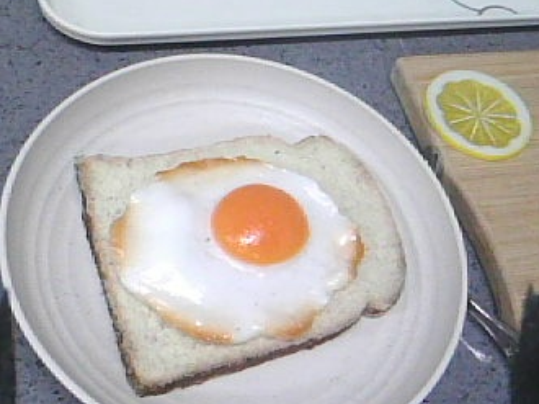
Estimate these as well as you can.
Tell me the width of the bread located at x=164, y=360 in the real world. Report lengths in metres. I'd say 0.136m.
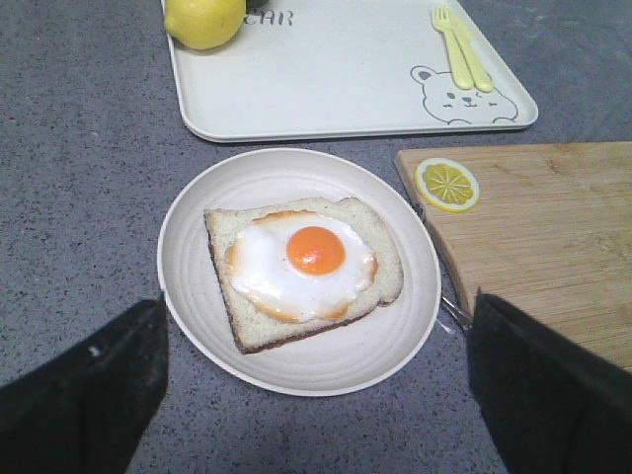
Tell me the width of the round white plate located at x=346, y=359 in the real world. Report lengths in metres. I'd say 0.195m.
